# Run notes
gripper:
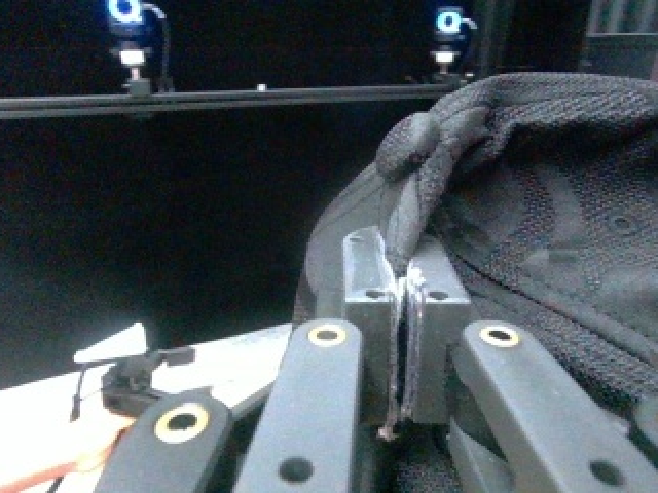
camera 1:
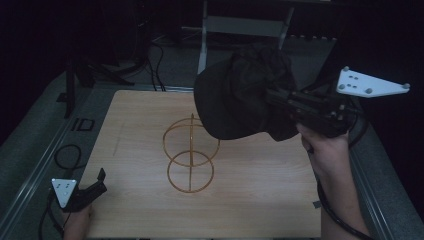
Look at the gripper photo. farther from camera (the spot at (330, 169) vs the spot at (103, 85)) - the spot at (330, 169)
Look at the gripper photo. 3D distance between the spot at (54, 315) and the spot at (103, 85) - 63 centimeters
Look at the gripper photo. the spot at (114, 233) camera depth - 121 centimeters
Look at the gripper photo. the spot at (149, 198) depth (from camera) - 122 centimeters
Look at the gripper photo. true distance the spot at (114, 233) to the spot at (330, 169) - 65 centimeters
